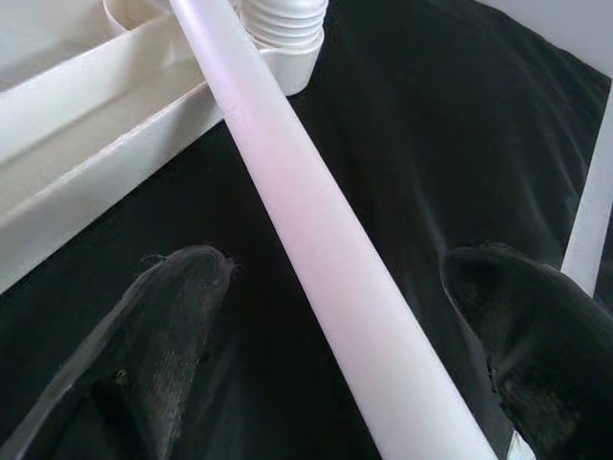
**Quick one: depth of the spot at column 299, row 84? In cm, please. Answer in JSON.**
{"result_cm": 26.4}

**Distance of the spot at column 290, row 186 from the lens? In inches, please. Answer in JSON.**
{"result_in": 5.6}

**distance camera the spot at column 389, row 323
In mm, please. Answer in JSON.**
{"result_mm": 125}

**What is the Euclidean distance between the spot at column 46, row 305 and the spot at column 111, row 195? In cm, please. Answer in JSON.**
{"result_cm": 5.7}

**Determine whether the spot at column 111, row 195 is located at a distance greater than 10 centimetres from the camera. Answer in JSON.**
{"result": true}

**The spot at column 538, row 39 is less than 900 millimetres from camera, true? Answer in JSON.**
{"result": true}

